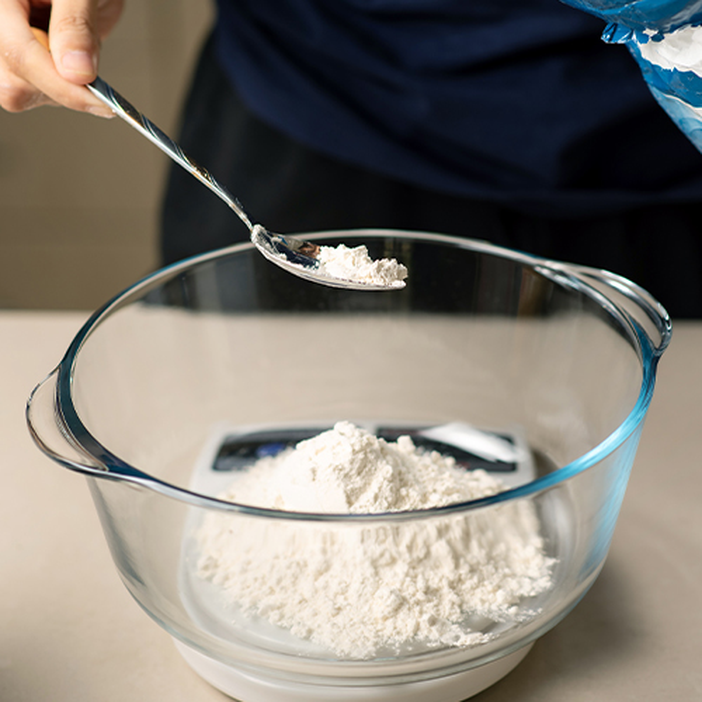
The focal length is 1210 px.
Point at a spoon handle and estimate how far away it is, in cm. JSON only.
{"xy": [163, 143], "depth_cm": 48.5}
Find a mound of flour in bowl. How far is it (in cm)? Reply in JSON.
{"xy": [369, 555], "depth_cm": 42.2}
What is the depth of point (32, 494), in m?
0.538
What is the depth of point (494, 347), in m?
0.563
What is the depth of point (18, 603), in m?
0.479
